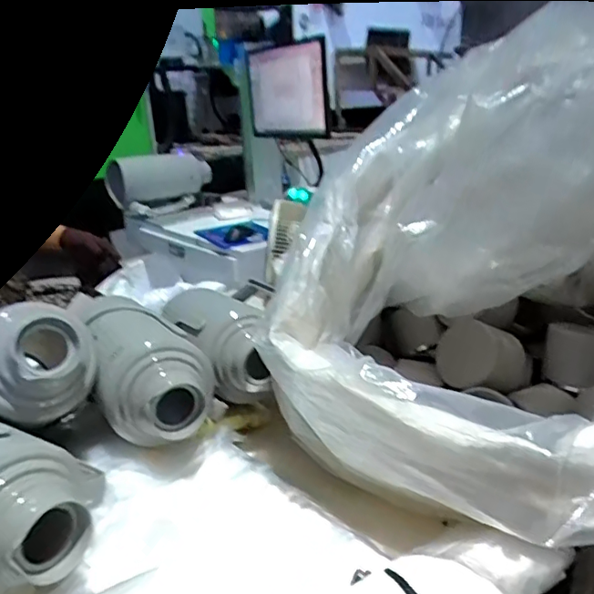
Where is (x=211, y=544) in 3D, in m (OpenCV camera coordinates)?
(-0.103, 0.298, 0.648)

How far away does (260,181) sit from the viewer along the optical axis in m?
2.158

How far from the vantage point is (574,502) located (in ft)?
1.836

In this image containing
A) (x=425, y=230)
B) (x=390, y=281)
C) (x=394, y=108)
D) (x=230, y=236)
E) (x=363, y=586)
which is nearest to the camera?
(x=363, y=586)

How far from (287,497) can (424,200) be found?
44.9 centimetres

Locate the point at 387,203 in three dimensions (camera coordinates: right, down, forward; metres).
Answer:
(0.128, -0.132, 0.762)

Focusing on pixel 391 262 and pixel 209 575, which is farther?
pixel 391 262

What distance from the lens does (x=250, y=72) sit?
1939 millimetres

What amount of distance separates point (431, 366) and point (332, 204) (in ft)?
1.018

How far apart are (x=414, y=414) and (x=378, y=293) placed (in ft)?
0.760

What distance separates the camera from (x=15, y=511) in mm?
519

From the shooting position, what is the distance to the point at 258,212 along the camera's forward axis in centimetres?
203.1

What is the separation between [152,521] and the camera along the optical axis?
648 mm

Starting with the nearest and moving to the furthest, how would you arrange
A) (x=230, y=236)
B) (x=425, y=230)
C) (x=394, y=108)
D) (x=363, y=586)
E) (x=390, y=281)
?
(x=363, y=586) < (x=425, y=230) < (x=390, y=281) < (x=394, y=108) < (x=230, y=236)

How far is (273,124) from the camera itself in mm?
1945

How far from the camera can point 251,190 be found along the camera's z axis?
2215 mm

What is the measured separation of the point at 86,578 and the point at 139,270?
5.103 ft

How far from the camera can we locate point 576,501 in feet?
1.831

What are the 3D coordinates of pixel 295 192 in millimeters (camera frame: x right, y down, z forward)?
(-5, -410, 2117)

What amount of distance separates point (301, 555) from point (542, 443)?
299 mm

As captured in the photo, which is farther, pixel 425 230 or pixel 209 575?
pixel 425 230

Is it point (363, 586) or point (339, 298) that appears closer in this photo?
point (363, 586)

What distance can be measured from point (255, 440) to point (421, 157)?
0.506 meters
